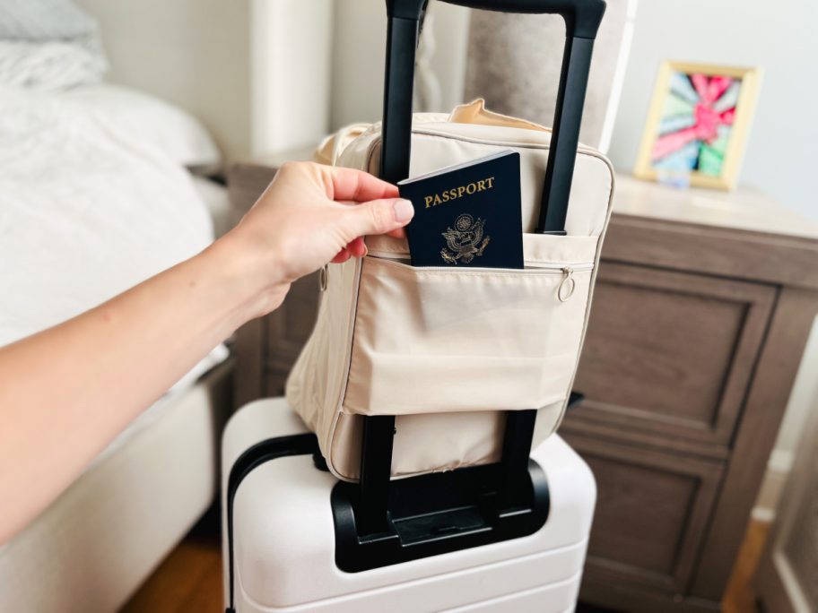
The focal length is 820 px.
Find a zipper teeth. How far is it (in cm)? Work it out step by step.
Position in the image: (485, 269)
Endpoints: (367, 256), (593, 267)
Size in the image = √((593 − 367)² + (267 − 256)²) = 226 px
Real size ≈ 18.0 cm
Distance from the camera = focal length × real size / size in the image = 820 × 18.0 / 226 = 65.3 cm
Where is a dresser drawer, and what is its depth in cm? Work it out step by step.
Position in the image: (669, 354)
Endpoints: (565, 426), (770, 286)
Size in the image = √((770 − 565)² + (426 − 286)²) = 248 px
Real size ≈ 29.1 cm
Distance from the camera = focal length × real size / size in the image = 820 × 29.1 / 248 = 96.2 cm
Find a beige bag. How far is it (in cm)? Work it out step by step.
Position in the image: (453, 313)
Endpoints: (351, 479), (550, 133)
Size in the image = √((550 − 351)² + (479 − 133)²) = 399 px
Real size ≈ 32.0 cm
Distance from the camera = focal length × real size / size in the image = 820 × 32.0 / 399 = 65.8 cm
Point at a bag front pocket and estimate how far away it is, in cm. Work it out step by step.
Position in the image: (465, 336)
Endpoints: (352, 352), (583, 320)
Size in the image = √((583 − 352)² + (352 − 320)²) = 233 px
Real size ≈ 18.5 cm
Distance from the camera = focal length × real size / size in the image = 820 × 18.5 / 233 = 65.1 cm
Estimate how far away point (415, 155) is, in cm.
62.1
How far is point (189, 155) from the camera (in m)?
1.291
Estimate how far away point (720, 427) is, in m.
0.975
